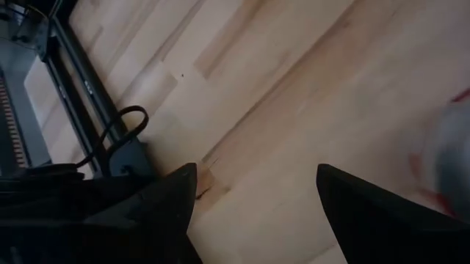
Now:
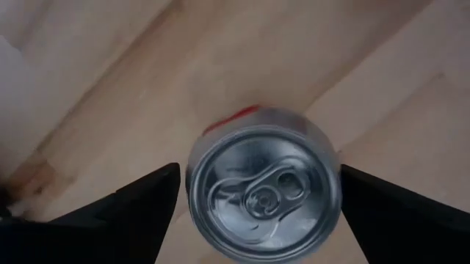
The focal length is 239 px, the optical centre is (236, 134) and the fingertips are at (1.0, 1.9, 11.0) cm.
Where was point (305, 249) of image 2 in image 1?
out of view
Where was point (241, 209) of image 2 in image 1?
out of view
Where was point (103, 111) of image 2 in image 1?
[263, 124]
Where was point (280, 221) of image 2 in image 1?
out of view
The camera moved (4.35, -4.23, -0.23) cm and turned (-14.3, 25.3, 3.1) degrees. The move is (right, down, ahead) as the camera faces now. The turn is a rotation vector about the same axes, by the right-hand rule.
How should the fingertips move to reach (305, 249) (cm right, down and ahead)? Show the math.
Same point in image 1: out of view, so can't triangulate
Depth: about 9.3 cm
Right of the camera = (x - centre x) * depth / focal length = (305 - 236) * 9.3 / 239 = 2.7 cm
Down from the camera = (y - centre y) * depth / focal length = (249 - 134) * 9.3 / 239 = 4.5 cm
Offset = (right, down, depth) - fingertips = (2.7, 4.5, 9.3) - (1.0, 1.9, 11.0) = (1.7, 2.6, -1.7) cm
Between the fingers? no
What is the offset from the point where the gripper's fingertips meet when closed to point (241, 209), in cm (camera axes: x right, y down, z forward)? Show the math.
Same point in image 1: out of view, so can't triangulate
Depth: about 9.2 cm
Right of the camera = (x - centre x) * depth / focal length = (241 - 236) * 9.2 / 239 = 0.2 cm
Down from the camera = (y - centre y) * depth / focal length = (209 - 134) * 9.2 / 239 = 2.9 cm
Offset = (right, down, depth) - fingertips = (0.2, 2.9, 9.2) - (1.0, 1.9, 11.0) = (-0.8, 1.0, -1.8) cm
Between the fingers? yes
